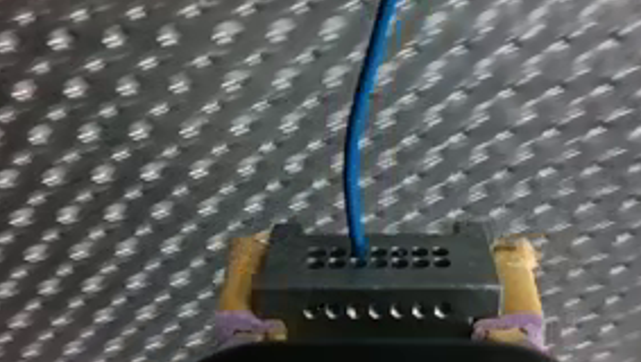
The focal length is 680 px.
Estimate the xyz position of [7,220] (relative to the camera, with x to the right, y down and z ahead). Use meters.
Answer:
(-0.133, 0.017, 0.304)

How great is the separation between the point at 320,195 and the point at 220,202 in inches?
1.69

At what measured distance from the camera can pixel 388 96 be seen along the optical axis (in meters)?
0.27

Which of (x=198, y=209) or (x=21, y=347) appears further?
(x=21, y=347)

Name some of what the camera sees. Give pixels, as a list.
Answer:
- cable [372,69]
- black connector [377,295]

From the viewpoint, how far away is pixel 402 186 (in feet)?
0.96

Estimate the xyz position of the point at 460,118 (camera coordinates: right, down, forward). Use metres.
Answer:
(0.058, -0.026, 0.276)

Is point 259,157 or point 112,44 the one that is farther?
point 259,157

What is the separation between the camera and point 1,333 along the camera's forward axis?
1.119 feet

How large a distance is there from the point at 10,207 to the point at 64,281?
0.146ft

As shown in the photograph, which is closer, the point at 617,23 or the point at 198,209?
the point at 617,23

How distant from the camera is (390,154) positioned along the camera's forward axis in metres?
0.28

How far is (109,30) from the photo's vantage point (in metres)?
0.26

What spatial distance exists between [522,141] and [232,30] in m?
0.13

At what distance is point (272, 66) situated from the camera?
10.39 inches

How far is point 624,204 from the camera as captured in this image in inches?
11.77

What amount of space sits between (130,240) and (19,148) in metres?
0.06

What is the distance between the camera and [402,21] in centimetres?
25.3
